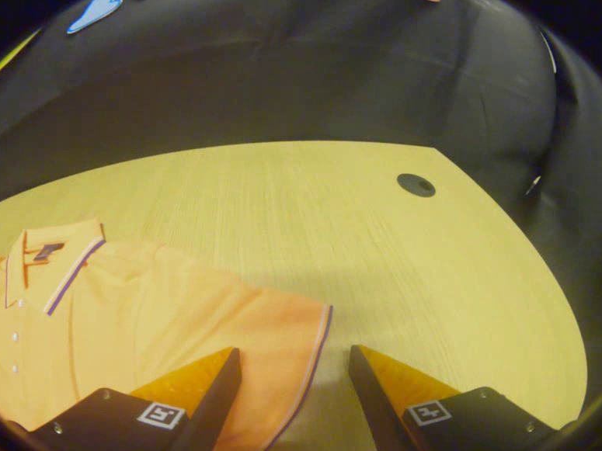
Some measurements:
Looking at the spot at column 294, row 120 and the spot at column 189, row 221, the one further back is the spot at column 294, row 120.
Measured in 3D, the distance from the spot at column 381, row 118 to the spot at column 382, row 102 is 3.0 cm.
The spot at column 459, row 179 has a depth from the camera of 29.7 cm.
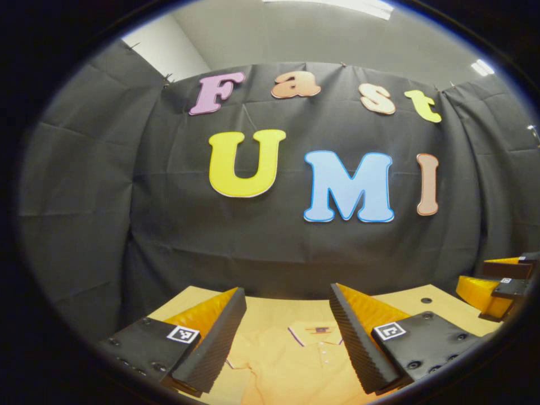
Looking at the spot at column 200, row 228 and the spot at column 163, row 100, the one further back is the spot at column 163, row 100.
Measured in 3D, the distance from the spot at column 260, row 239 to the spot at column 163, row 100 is 136.8 cm.
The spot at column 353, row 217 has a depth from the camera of 65.3 cm.
